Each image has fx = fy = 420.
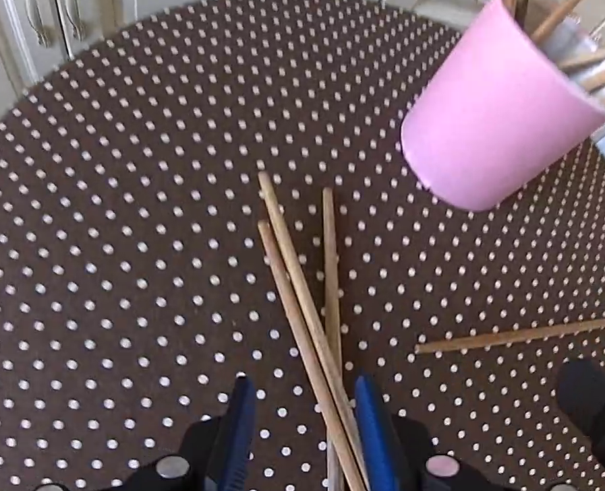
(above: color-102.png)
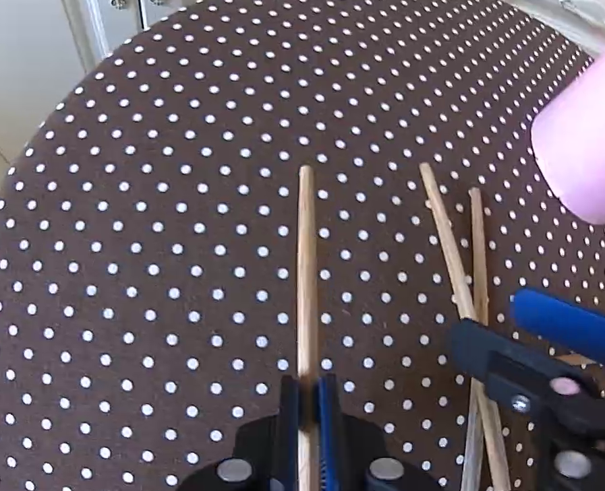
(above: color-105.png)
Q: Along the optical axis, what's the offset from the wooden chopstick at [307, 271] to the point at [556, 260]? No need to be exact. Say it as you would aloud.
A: five centimetres
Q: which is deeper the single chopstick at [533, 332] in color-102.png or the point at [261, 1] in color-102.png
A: the point at [261, 1] in color-102.png
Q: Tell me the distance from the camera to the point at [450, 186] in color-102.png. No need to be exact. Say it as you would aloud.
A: twenty-two centimetres
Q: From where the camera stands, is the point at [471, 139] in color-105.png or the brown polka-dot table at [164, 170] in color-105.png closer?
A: the brown polka-dot table at [164, 170] in color-105.png
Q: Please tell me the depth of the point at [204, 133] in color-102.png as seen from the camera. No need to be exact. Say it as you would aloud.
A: twenty-one centimetres
